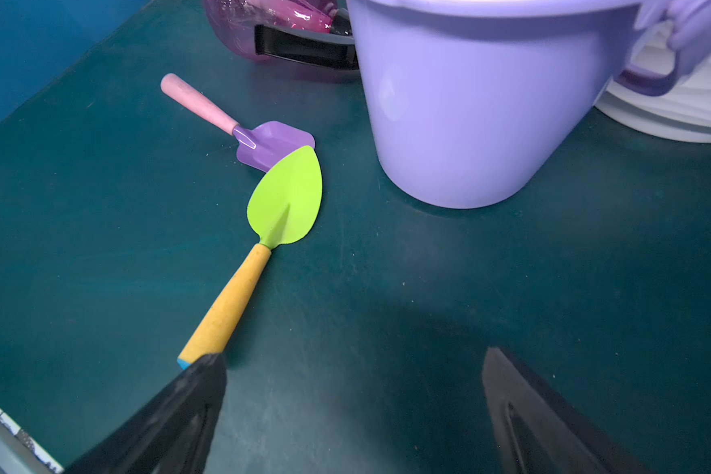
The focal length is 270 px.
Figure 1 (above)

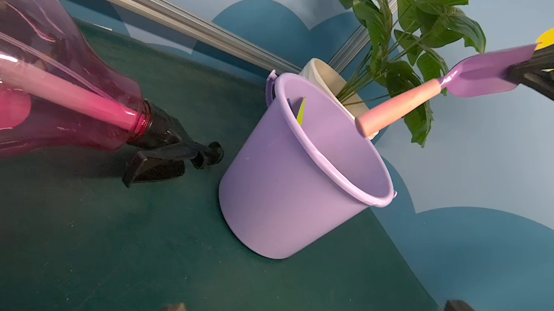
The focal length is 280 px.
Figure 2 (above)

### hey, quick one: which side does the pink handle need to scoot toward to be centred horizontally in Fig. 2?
Left

